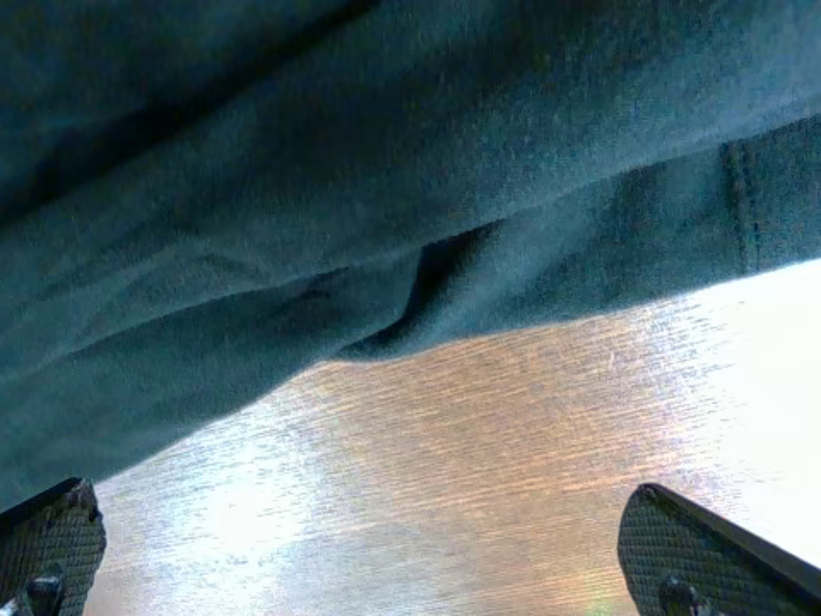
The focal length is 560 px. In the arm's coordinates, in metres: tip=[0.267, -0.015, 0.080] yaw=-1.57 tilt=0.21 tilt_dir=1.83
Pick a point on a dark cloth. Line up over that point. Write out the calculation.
Dark cloth: at (170, 199)
Where the gripper would land: (416, 300)
Gap right in the image ~ -0.072 m
Gap up in the image ~ 0.028 m
Image right, in the arm's axes = (cos(yaw), sin(yaw)) = (cos(-1.57), sin(-1.57)) = (0.001, -1.000)
Image up, in the arm's axes = (-sin(yaw), cos(yaw)) = (1.000, 0.001)
Move = gap right * image right + gap up * image up = -0.072 * (0.001, -1.000) + 0.028 * (1.000, 0.001) = (0.028, 0.072) m
New position = tip + move = (0.267, -0.015) + (0.028, 0.072) = (0.295, 0.057) m
Length of the move = sqrt(0.028**2 + 0.072**2) = 0.077 m
Already lined up (within 0.02 m)? 0.077 >= 0.02, so no
